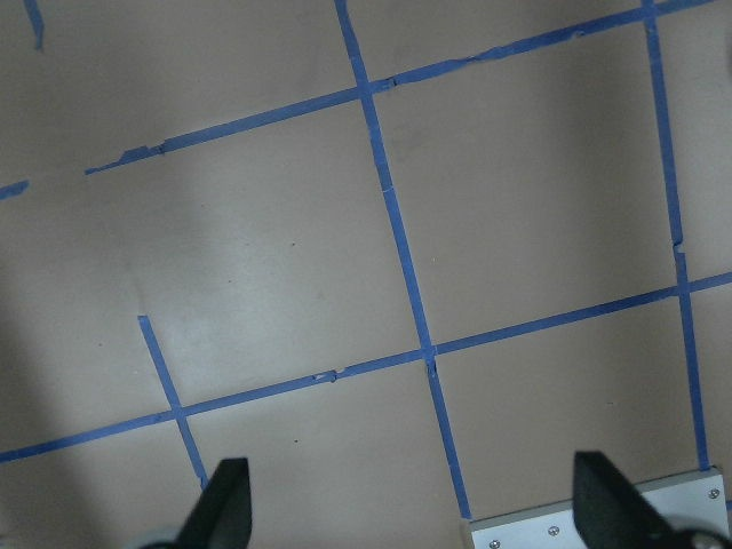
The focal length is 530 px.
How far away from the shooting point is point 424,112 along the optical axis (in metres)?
0.45

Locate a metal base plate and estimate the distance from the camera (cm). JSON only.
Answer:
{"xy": [528, 531], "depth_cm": 53.2}

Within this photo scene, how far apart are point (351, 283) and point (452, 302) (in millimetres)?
94

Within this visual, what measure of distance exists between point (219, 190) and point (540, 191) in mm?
280

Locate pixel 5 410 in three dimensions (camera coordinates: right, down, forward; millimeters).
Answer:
(-353, 134, 505)

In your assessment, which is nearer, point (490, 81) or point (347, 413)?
point (490, 81)

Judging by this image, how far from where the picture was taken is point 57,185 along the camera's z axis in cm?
45.7

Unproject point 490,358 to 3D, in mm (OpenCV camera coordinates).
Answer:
(110, 82, 497)

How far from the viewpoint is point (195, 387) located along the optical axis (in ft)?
1.64

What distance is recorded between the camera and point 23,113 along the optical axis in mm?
443

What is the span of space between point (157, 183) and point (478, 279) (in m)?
0.29

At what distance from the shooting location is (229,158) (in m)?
0.45

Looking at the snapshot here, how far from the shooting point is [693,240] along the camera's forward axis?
0.47m

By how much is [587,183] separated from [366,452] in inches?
12.77

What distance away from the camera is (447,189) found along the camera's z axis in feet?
1.51

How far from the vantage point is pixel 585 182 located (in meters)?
0.46

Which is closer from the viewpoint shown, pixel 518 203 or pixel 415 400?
pixel 518 203
